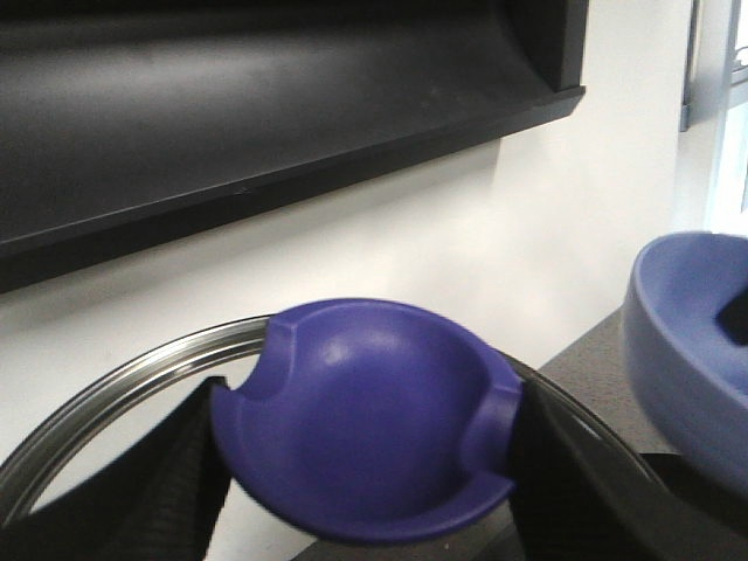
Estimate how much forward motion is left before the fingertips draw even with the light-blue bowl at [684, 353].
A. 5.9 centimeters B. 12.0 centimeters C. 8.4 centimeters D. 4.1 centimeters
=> B
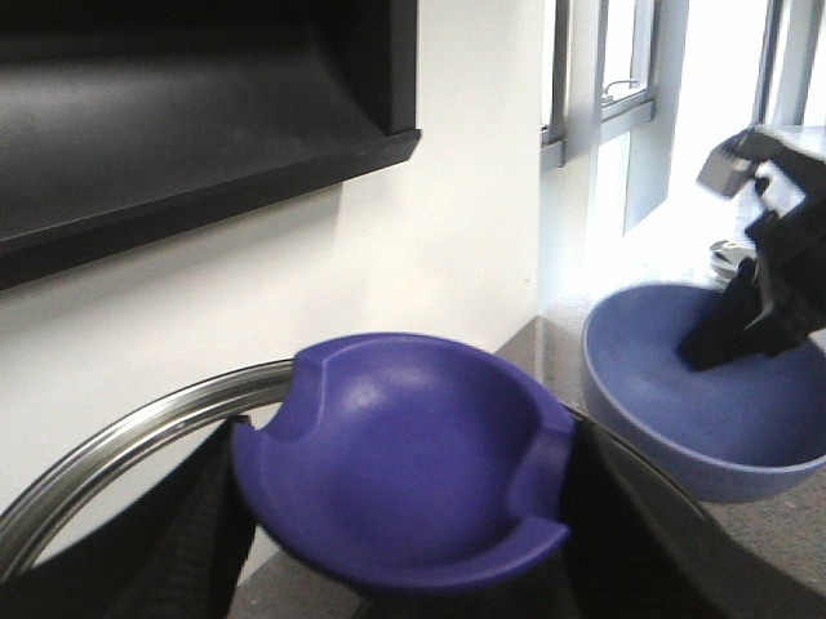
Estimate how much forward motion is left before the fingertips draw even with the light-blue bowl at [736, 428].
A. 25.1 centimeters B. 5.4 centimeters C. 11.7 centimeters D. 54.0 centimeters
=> A
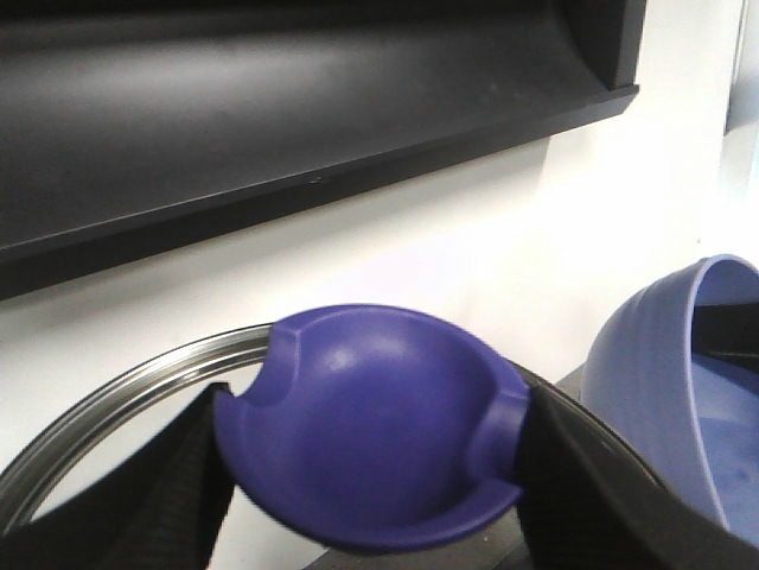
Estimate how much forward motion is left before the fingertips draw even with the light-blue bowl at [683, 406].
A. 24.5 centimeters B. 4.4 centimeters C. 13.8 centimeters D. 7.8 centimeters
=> D
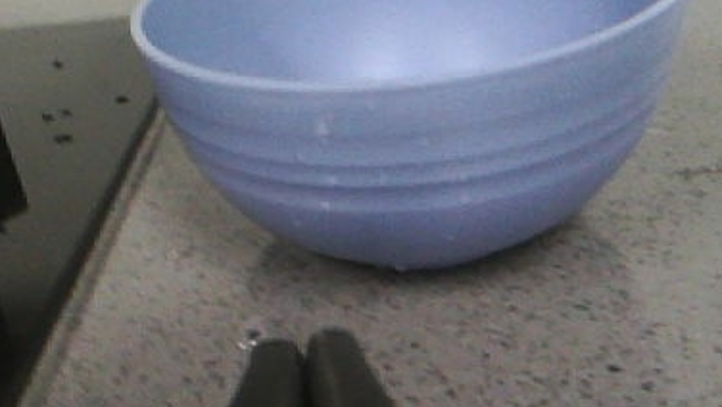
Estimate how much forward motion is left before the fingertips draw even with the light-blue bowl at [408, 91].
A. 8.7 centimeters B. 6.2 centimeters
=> A
